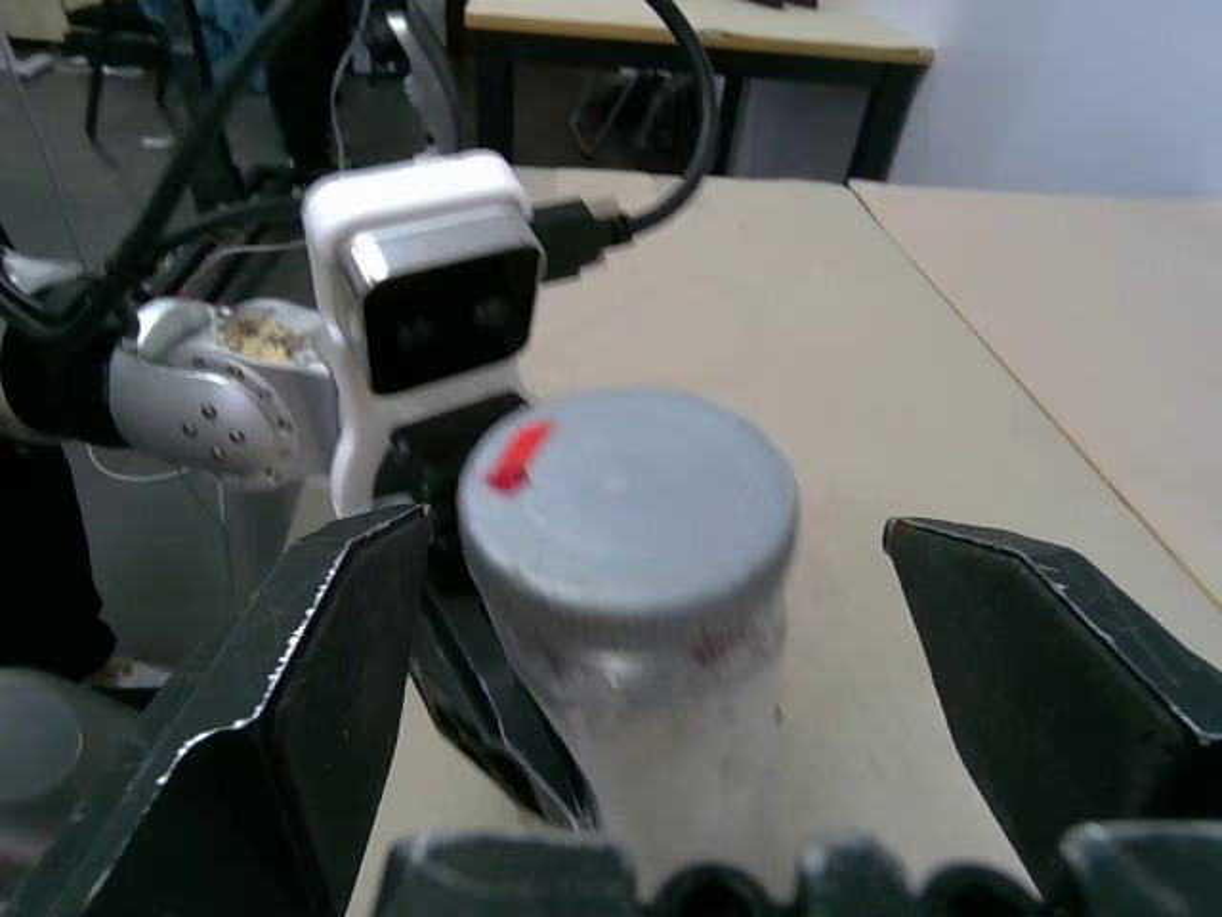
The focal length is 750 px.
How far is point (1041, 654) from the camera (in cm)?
7.2
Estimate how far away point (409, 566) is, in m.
0.09
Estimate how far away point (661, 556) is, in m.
0.10
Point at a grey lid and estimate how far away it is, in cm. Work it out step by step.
Pixel: (646, 530)
Edges: (461, 517), (797, 517)
Apparent span = 797 − 461 = 336 px
Physical span ≈ 4.8 cm
Distance from the camera = focal length × physical span / apparent span = 750 × 4.8 / 336 = 10.7 cm
